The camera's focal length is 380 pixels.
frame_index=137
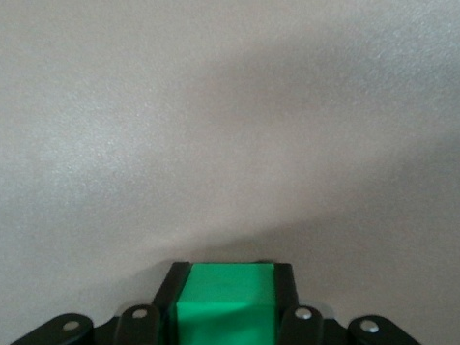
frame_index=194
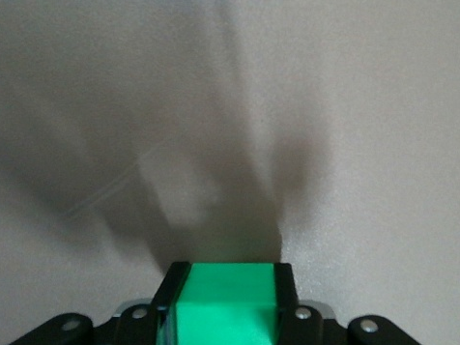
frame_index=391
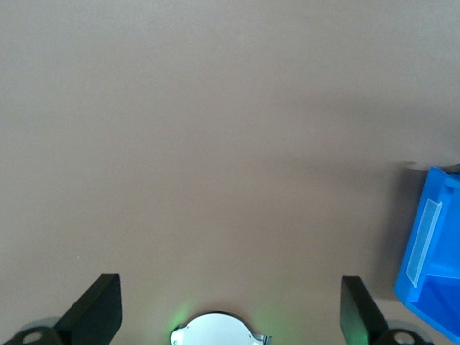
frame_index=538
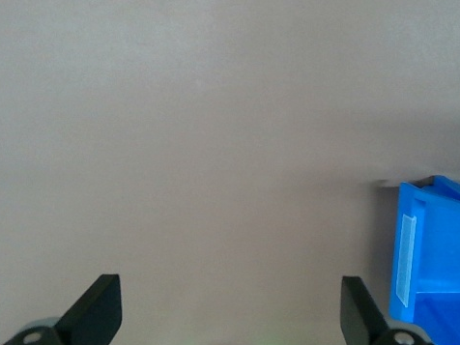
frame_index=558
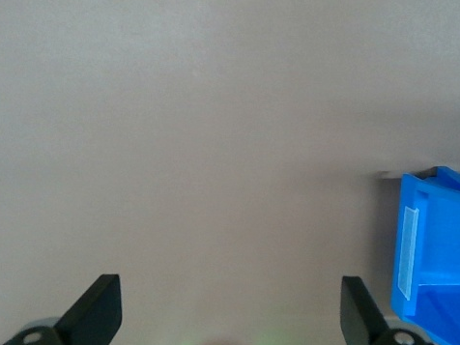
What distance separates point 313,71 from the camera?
57.3 cm
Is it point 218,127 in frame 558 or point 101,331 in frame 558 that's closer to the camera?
point 101,331 in frame 558
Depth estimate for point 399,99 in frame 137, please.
15.4 cm
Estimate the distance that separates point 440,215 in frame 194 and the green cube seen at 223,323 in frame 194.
10.1 cm
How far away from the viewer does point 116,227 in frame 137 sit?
17.2 cm
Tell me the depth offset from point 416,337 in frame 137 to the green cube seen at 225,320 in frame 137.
-3.1 cm
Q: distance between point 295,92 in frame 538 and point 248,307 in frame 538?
40.5 cm
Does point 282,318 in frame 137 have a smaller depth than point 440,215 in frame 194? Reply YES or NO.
YES
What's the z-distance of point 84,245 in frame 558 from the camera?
69.9 cm
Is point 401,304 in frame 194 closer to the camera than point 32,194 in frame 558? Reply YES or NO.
YES
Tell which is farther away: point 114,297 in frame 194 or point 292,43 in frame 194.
point 114,297 in frame 194
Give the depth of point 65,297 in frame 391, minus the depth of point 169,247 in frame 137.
60.8 cm
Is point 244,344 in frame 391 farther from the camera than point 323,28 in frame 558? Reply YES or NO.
YES
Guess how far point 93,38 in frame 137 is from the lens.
15.9 cm
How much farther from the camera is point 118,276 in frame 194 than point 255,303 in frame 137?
2.7 cm
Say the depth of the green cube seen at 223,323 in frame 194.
13.6 cm
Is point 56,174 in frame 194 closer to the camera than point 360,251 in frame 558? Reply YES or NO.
YES
